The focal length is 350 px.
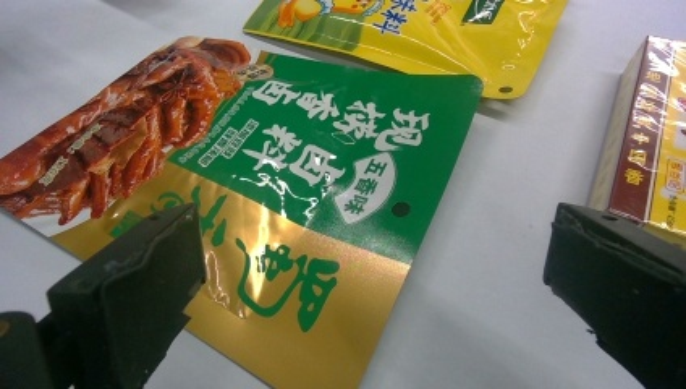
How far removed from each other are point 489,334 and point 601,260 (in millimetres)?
66

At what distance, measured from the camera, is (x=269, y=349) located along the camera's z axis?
5.04 inches

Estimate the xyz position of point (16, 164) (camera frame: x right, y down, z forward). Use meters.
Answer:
(-0.181, -0.017, 0.194)

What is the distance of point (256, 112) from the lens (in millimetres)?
191

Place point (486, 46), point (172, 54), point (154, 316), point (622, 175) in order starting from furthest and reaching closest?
point (172, 54) → point (486, 46) → point (622, 175) → point (154, 316)

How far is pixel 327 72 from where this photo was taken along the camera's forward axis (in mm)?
207

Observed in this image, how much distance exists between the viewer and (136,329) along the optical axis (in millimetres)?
63

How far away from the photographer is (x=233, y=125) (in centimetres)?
18.7

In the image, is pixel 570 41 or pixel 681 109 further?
pixel 570 41

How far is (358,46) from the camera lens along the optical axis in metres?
0.217

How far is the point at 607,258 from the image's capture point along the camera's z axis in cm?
6.9

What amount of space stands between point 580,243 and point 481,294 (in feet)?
0.211

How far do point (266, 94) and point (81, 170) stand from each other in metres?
0.105

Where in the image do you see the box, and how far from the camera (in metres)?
(647, 153), 0.137 metres

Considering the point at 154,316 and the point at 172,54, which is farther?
the point at 172,54

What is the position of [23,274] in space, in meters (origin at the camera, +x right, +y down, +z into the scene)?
(-0.147, 0.037, 0.161)

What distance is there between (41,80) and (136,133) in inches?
5.21

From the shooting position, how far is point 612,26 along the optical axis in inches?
8.62
